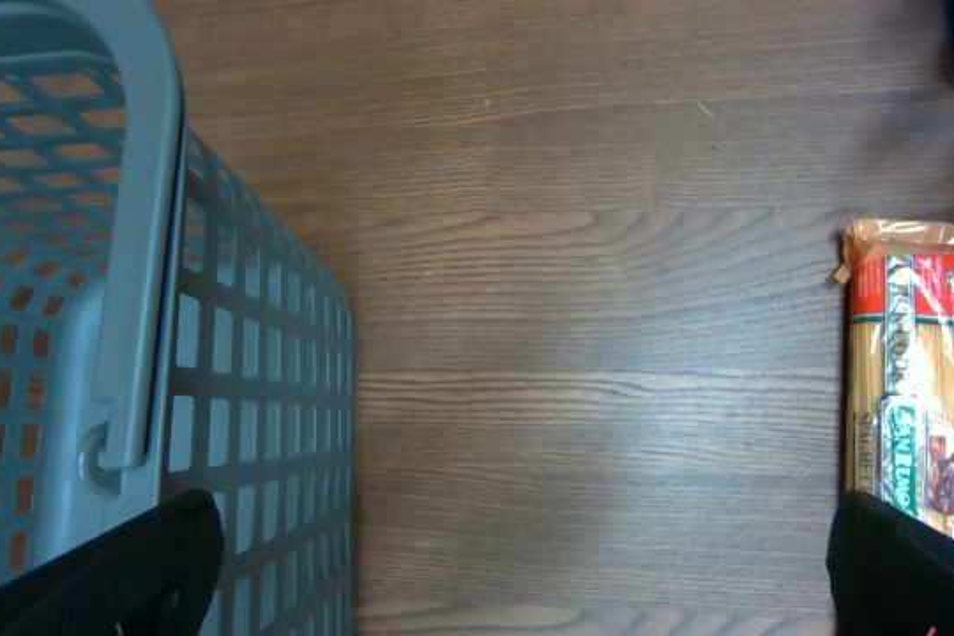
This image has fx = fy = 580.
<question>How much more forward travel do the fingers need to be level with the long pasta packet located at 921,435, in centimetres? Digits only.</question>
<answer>21.8</answer>
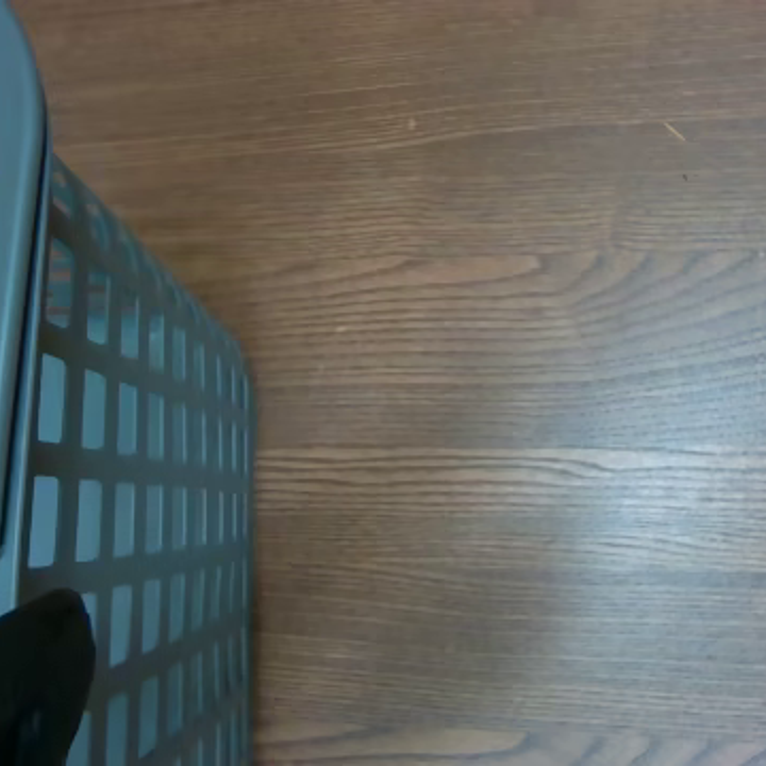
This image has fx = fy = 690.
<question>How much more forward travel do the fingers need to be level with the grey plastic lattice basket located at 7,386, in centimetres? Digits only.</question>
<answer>7.2</answer>
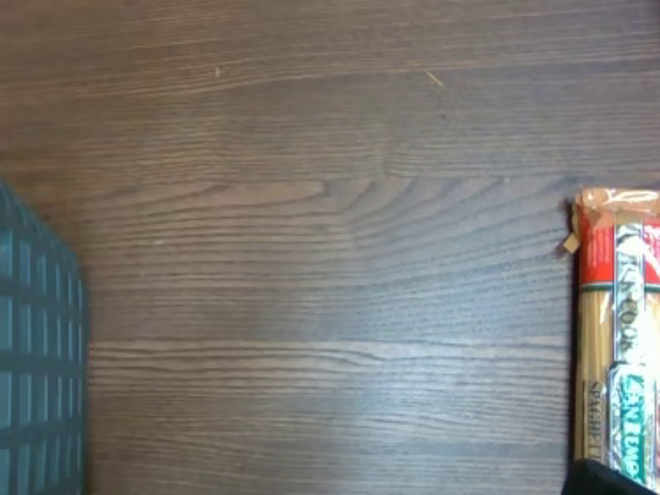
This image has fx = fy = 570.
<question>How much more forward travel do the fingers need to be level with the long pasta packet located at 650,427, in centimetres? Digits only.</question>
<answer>21.0</answer>
